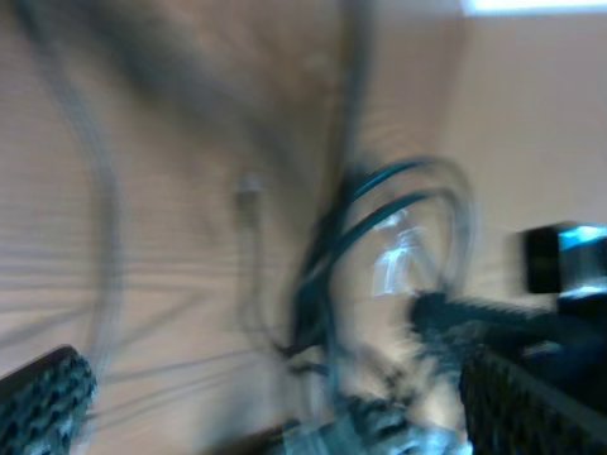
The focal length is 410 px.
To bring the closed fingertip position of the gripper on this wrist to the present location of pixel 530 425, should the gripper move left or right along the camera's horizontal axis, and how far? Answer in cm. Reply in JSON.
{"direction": "right", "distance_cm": 5.1}

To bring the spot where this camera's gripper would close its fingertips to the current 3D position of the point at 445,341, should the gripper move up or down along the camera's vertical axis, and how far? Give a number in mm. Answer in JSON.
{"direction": "down", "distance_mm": 22}

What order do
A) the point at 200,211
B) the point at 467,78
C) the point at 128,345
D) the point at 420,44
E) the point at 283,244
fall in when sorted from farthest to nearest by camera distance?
1. the point at 467,78
2. the point at 420,44
3. the point at 283,244
4. the point at 200,211
5. the point at 128,345

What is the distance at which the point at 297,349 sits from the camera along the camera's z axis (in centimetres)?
52.1

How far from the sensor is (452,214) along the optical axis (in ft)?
2.757

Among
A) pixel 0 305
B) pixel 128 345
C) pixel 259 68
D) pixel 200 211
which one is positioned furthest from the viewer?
pixel 259 68

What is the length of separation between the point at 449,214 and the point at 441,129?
0.174m

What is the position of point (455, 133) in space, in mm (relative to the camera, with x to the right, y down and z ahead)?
(304, -189, 844)

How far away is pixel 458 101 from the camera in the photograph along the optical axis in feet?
2.768

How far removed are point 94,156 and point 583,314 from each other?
0.275 metres

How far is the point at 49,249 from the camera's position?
8.26 inches

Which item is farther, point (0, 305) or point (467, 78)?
point (467, 78)

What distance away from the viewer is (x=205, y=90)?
0.921ft

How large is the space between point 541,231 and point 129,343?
0.273 m

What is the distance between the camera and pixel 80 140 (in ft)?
0.692

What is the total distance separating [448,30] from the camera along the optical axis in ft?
2.474

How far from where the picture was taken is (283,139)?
381 millimetres

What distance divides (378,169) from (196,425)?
0.418 metres

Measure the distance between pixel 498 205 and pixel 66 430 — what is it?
0.835 m

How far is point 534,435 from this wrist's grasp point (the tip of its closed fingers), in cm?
5.4

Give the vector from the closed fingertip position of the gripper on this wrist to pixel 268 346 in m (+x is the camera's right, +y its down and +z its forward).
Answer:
(-0.032, 0.098, 0.356)

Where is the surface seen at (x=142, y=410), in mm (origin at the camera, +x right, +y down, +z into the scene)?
(-122, 138, 300)

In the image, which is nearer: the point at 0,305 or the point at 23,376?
the point at 23,376

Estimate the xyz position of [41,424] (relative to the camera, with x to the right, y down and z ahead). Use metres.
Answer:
(-0.053, 0.040, 0.079)

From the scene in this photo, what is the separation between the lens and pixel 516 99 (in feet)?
2.606

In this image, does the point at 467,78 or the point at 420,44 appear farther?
the point at 467,78

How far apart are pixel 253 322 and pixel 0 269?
25.4 centimetres
